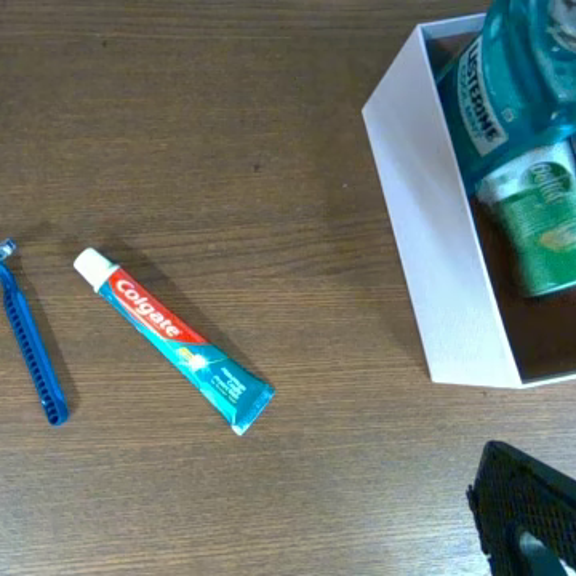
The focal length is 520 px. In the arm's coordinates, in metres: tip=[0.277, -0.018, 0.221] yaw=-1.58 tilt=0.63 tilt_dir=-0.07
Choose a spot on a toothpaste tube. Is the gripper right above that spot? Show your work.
Toothpaste tube: pixel (239, 394)
Spot straight below the gripper: (211, 407)
Offset right in the picture ≈ 0.017 m
Offset up in the picture ≈ 0.008 m
Picture right, in the arm's axes = (cos(yaw), sin(yaw)) = (cos(-1.58), sin(-1.58)) = (-0.009, -1.000)
Picture up, in the arm's axes = (-sin(yaw), cos(yaw)) = (1.000, -0.009)
Move = offset right × picture right + offset up × picture up = 0.017 × (-0.009, -1.000) + 0.008 × (1.000, -0.009) = (0.008, -0.017) m
Goal = tip + move = (0.277, -0.018) + (0.008, -0.017) = (0.285, -0.035) m
Length of the move = √(0.008² + (-0.017)²) = 0.019 m
Lined up (within 0.02 m)? 0.019 < 0.02, so yes
